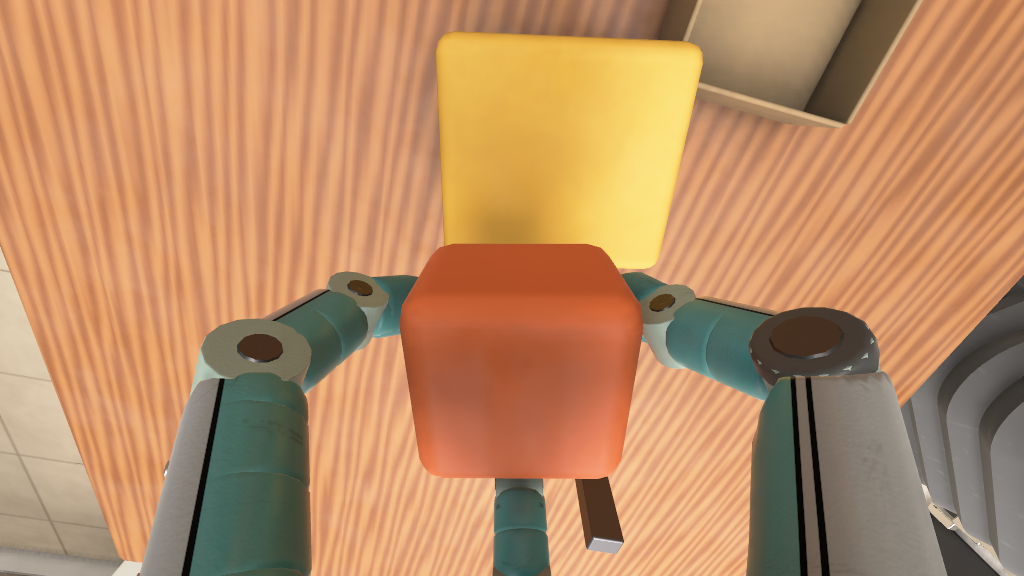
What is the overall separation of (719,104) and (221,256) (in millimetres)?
374

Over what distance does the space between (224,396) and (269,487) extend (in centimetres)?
1.8

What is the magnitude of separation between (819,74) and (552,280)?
254mm

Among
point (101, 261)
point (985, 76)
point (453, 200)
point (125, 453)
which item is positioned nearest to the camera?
point (453, 200)

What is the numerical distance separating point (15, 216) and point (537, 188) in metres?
0.397

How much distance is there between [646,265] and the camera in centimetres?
18.9

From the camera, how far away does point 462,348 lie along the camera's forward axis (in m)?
0.087

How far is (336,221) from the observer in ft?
0.923

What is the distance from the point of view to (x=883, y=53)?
193mm

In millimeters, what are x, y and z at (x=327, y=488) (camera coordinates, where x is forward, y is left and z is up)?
(415, 203, -221)

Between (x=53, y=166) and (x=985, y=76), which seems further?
(x=53, y=166)

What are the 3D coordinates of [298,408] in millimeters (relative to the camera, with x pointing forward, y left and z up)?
(67, 38, -21)

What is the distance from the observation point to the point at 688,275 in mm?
299

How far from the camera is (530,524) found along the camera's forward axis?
0.392 ft

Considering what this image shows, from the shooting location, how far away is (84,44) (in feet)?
0.763

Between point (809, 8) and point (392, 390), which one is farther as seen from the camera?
point (392, 390)

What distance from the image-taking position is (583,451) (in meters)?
0.101

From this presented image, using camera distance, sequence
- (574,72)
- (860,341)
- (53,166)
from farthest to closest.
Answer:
(53,166) → (574,72) → (860,341)

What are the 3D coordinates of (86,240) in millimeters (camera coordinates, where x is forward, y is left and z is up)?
(289, 326, 36)

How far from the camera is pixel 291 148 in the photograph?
25.9 centimetres

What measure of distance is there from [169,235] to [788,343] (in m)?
0.383

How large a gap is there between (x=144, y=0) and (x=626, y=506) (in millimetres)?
579

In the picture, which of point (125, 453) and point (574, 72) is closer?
point (574, 72)
